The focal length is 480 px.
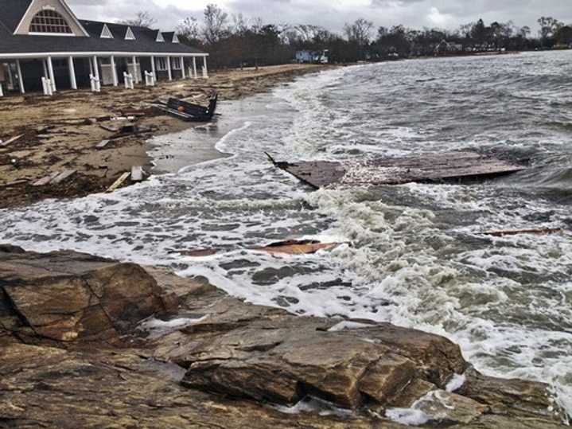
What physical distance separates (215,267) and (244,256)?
586 millimetres

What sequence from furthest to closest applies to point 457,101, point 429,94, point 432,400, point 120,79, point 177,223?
point 120,79 → point 429,94 → point 457,101 → point 177,223 → point 432,400

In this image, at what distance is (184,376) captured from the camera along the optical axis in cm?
360

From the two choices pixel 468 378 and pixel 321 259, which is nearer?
pixel 468 378

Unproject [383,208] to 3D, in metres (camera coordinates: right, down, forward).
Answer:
(1.88, -0.12, 9.30)

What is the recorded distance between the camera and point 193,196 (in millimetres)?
10877

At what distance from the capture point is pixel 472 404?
11.2 ft

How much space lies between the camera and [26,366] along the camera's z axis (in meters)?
3.60

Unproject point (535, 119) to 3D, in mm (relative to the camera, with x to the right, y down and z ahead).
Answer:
(10903, -4132, 21100)

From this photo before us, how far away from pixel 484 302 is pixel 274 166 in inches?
353

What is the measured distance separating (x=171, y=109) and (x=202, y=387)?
23.3 metres

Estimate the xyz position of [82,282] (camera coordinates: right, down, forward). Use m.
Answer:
(-2.01, 0.67, 4.78)

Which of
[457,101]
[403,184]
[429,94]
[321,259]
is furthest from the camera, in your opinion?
[429,94]

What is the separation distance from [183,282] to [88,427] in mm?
3323

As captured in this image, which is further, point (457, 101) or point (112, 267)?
point (457, 101)

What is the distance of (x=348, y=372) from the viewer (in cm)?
338

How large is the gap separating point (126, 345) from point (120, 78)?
45248 millimetres

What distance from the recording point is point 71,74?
36.3 metres

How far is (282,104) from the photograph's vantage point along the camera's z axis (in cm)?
3191

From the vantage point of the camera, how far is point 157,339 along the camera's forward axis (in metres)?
4.57

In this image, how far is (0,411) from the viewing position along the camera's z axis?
2.92 meters

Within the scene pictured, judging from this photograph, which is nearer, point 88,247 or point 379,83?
point 88,247

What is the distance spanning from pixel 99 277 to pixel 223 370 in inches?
83.4
